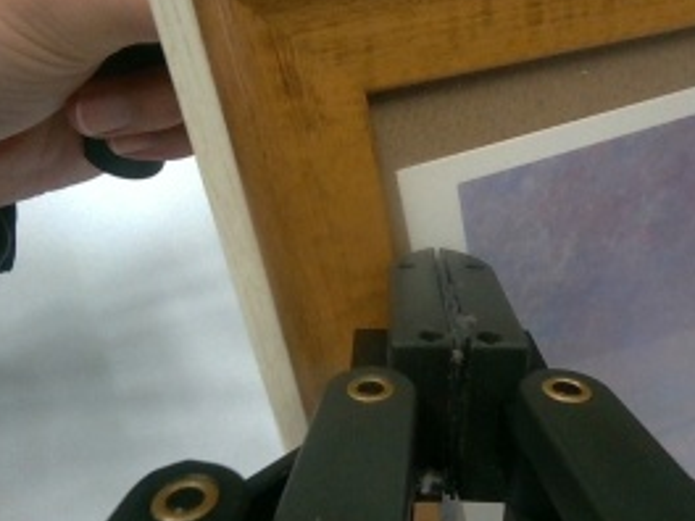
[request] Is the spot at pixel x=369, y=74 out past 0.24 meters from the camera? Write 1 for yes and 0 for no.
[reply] 0
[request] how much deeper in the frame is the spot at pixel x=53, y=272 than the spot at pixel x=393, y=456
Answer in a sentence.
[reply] Subtracting the depth of the spot at pixel x=393, y=456 from that of the spot at pixel x=53, y=272 gives 0.259 meters.
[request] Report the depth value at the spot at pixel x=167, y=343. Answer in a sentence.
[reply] Relative to the camera, the spot at pixel x=167, y=343 sits at a depth of 0.272 meters.
